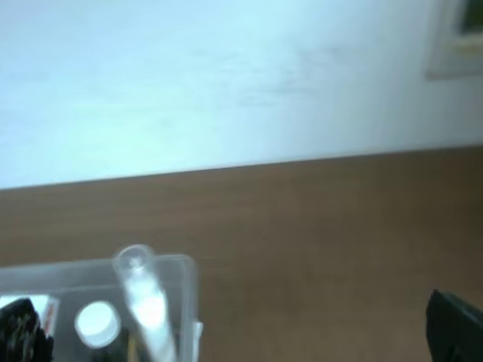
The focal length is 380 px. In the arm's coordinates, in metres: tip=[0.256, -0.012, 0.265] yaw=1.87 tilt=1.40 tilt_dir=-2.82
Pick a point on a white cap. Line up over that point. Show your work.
White cap: pixel (98, 320)
Going straight down, the gripper lands: below the image
Gap right in the image ≈ -0.112 m
Gap up in the image ≈ 0.120 m
Image right, in the arm's axes = (cos(yaw), sin(yaw)) = (cos(1.87), sin(1.87)) = (-0.295, 0.956)
Image up, in the arm's axes = (-sin(yaw), cos(yaw)) = (-0.956, -0.295)
Move = gap right · image right + gap up · image up = -0.112 · (-0.295, 0.956) + 0.120 · (-0.956, -0.295) = (-0.082, -0.142) m
Goal = tip + move = (0.256, -0.012) + (-0.082, -0.142) = (0.174, -0.154) m
Length of the move = √((-0.082)² + (-0.142)²) = 0.164 m
Lined up already (within 0.02 m)? 0.164 ≥ 0.02, so no
